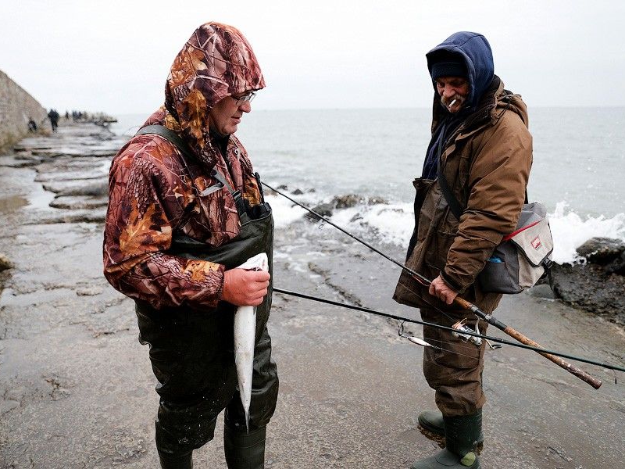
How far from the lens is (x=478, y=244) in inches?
93.8

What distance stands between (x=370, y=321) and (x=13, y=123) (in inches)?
974

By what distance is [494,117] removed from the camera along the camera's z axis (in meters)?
2.37

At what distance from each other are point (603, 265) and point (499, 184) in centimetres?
478

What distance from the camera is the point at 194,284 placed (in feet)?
5.40

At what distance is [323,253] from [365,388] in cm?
395

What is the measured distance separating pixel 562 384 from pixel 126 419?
3369mm

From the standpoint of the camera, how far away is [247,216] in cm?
193

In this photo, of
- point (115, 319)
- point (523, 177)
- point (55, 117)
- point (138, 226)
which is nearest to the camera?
point (138, 226)

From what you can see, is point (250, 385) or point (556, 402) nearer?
point (250, 385)

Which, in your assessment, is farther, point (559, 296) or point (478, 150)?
point (559, 296)

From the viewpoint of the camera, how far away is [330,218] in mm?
10800

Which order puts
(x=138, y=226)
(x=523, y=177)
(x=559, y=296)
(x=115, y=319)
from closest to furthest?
1. (x=138, y=226)
2. (x=523, y=177)
3. (x=115, y=319)
4. (x=559, y=296)

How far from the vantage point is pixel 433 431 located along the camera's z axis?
307 centimetres

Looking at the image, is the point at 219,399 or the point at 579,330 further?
the point at 579,330

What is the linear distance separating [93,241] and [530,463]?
6.66 meters

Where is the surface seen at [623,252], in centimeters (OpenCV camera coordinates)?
(401, 23, 593)

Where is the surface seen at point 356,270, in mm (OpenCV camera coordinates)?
(643, 520, 6606)

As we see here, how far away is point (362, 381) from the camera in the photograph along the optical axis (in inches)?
143

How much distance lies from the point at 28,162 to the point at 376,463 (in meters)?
17.4

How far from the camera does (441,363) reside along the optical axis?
105 inches

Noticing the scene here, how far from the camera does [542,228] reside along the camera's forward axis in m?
2.51

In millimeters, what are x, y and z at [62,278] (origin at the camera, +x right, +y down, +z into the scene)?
(-3136, 553, 5537)
